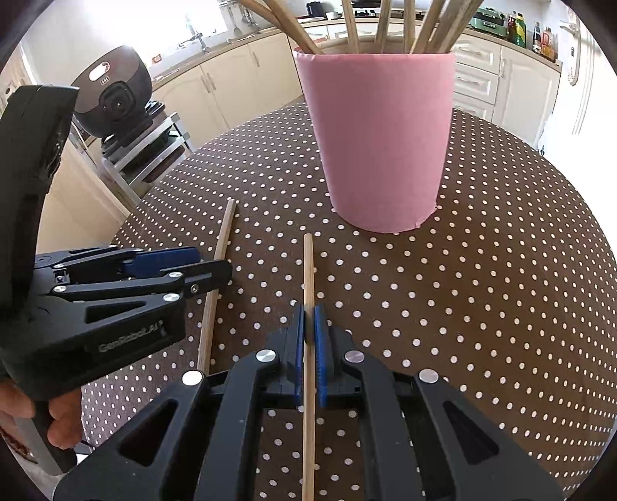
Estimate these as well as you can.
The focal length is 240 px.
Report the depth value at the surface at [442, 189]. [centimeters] 15.4 cm
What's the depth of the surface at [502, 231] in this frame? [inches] 4.9 in
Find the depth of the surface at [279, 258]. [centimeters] 15.2 cm
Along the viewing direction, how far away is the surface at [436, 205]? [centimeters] 14.8 cm
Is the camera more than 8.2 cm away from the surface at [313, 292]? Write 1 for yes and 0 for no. 1
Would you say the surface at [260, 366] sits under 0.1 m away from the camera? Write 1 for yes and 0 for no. 1
